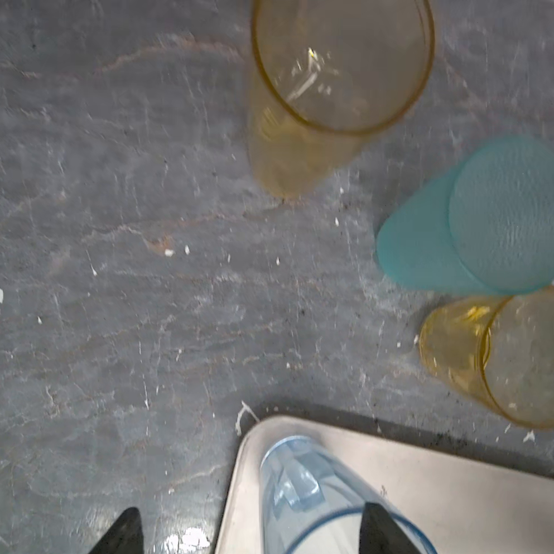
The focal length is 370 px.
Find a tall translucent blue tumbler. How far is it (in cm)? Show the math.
Location: (482, 235)
Opposite edges: (446, 173), (525, 292)
Size in pixels = √((525 − 446)² + (292 − 173)²) = 143 px
True size ≈ 7.5 cm
Distance from the camera = focal length × true size ÷ size in pixels = 370 × 7.5 ÷ 143 = 19.4 cm
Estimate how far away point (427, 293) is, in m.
0.317
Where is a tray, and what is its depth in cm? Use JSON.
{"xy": [545, 547], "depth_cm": 32.9}
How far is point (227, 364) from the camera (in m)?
0.301
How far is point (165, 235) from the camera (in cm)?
29.4
